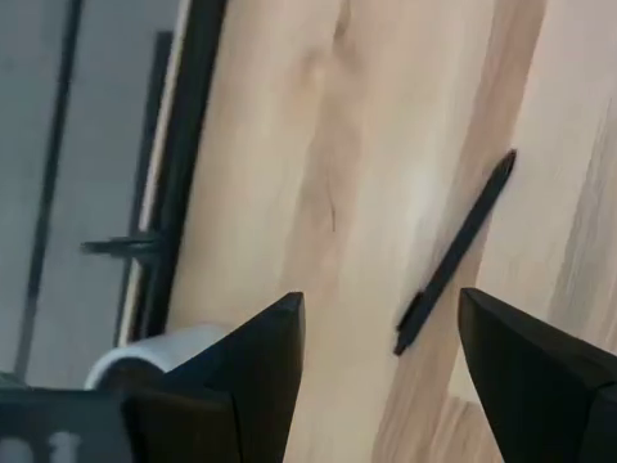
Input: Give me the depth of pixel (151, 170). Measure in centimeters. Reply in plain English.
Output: The camera sees pixel (151, 170) at a depth of 35.0 cm.
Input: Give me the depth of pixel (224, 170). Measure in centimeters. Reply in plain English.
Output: The camera sees pixel (224, 170) at a depth of 32.5 cm.
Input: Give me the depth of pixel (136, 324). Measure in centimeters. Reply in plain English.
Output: The camera sees pixel (136, 324) at a depth of 33.8 cm.
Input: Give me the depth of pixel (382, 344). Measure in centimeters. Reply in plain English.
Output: The camera sees pixel (382, 344) at a depth of 27.2 cm.
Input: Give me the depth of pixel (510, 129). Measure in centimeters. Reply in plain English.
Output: The camera sees pixel (510, 129) at a depth of 24.1 cm.
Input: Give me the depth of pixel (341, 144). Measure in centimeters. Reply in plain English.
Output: The camera sees pixel (341, 144) at a depth of 28.6 cm.
